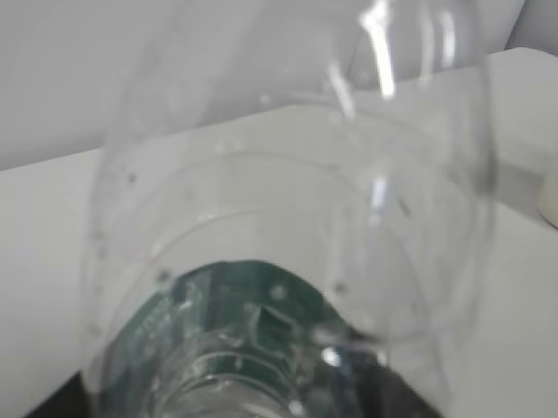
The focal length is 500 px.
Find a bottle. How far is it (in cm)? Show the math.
Position in the image: (290, 231)
Edge pixels: (90, 231), (489, 231)
Size in the image = 489 - 90 = 399 px
True size ≈ 22.9 cm
Depth = focal length * true size / size in the image = 500 * 22.9 / 399 = 28.7 cm
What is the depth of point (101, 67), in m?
0.296
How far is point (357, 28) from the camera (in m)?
0.461
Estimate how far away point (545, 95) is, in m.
0.557
